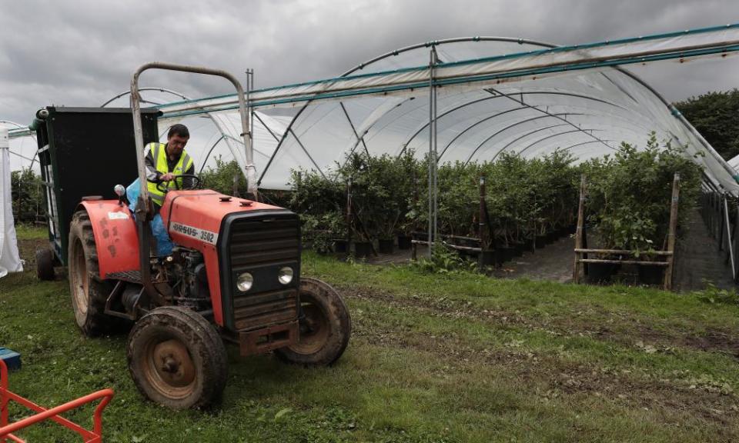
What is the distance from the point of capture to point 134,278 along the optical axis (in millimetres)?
4125

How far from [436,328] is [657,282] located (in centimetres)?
377

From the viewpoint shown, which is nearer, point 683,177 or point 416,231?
point 683,177

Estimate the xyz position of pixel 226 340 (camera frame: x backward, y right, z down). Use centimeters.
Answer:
(-380, -108, 90)

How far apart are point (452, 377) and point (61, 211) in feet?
15.7

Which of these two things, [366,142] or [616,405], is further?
[366,142]

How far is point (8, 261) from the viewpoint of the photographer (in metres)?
7.75

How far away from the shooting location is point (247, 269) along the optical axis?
340 centimetres

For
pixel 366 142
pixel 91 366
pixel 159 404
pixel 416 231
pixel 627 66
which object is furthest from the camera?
pixel 366 142

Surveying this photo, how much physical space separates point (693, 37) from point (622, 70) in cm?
84

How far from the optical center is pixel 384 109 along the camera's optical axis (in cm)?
1024

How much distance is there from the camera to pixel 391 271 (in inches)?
312

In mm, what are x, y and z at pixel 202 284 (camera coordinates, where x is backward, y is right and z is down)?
(-3615, -1211, 459)

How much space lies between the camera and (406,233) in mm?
10422

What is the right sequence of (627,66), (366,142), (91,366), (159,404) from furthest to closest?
(366,142)
(627,66)
(91,366)
(159,404)

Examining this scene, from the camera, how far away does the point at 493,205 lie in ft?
29.0

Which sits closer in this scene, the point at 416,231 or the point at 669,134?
the point at 669,134

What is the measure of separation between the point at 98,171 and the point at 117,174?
0.21 meters

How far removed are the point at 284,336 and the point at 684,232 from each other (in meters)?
6.92

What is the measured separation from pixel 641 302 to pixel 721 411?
108 inches

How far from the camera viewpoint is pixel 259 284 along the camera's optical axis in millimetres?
3459

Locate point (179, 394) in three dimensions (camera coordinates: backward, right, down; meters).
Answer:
(-3.35, -1.27, 1.16)

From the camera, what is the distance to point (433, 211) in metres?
8.91
